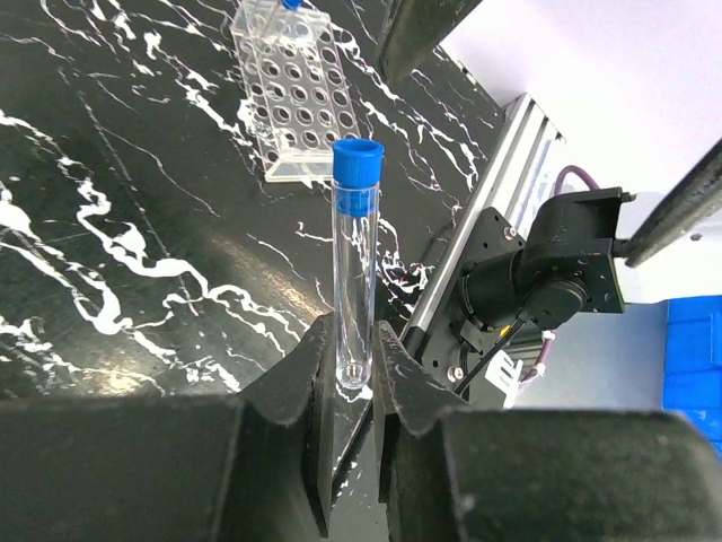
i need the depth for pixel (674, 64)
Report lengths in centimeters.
Pixel (674, 64) sits about 48.5 cm away.
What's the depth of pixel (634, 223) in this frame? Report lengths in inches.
About 11.3 in from the camera.
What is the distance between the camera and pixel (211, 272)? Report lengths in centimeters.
Maybe 29.4 cm.
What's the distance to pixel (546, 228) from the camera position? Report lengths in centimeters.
It's about 32.1 cm away.
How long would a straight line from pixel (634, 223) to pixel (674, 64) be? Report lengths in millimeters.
Straight line: 328 mm.
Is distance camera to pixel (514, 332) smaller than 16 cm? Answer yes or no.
no
